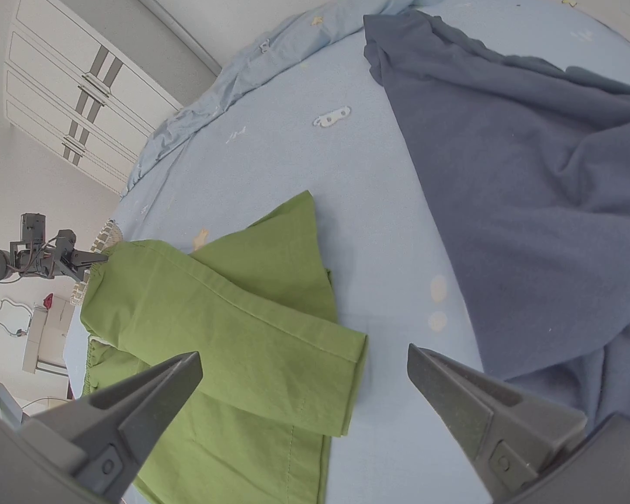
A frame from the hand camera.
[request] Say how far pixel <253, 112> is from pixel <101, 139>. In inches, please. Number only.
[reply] 71.0
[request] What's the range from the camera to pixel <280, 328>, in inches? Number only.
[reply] 5.3
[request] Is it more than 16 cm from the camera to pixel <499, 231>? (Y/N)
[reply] N
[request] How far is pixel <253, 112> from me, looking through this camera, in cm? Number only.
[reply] 40.8
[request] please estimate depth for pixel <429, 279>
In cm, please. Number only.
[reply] 13.0
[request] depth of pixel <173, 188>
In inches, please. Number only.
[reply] 18.4
